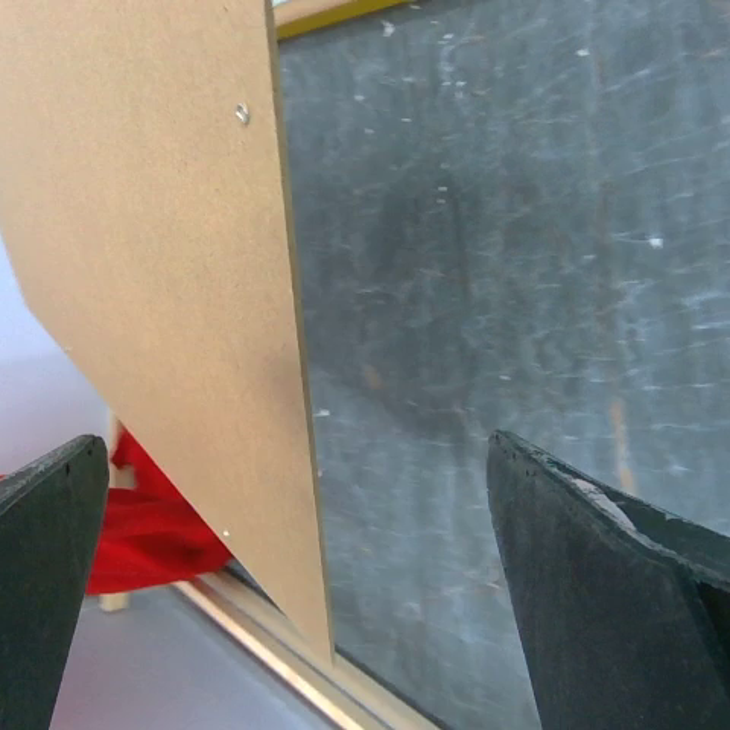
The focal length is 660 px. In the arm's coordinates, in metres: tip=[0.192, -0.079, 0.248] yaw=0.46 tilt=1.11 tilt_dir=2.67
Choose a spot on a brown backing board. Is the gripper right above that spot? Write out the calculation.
Brown backing board: at (101, 87)
Where the gripper would land: (695, 377)
Error right in the image ≈ -0.109 m
Error up in the image ≈ 0.109 m
Image right, in the arm's axes = (cos(yaw), sin(yaw)) = (cos(0.46), sin(0.46)) = (0.896, 0.444)
Image up, in the arm's axes = (-sin(yaw), cos(yaw)) = (-0.444, 0.896)
Move = error right × image right + error up × image up = -0.109 × (0.896, 0.444) + 0.109 × (-0.444, 0.896) = (-0.146, 0.049) m
Goal = tip + move = (0.192, -0.079) + (-0.146, 0.049) = (0.046, -0.030) m
Length of the move = √((-0.146)² + 0.049²) = 0.154 m
Lined up (within 0.02 m)? 0.154 ≥ 0.02, so no
